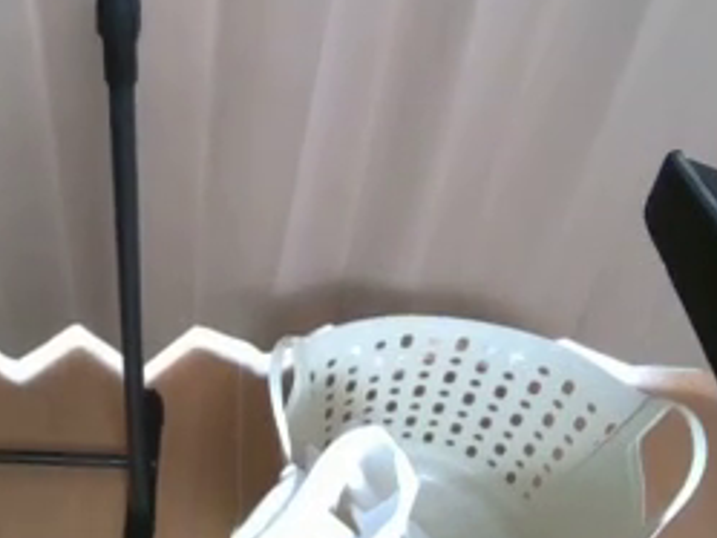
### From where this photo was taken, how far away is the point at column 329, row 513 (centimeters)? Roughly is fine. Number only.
92

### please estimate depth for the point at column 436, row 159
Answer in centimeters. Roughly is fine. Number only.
122

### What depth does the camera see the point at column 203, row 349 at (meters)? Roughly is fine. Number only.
1.41

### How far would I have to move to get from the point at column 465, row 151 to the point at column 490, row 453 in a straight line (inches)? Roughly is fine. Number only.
16

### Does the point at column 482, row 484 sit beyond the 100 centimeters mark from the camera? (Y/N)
Y

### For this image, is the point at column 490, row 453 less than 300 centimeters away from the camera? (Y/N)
Y

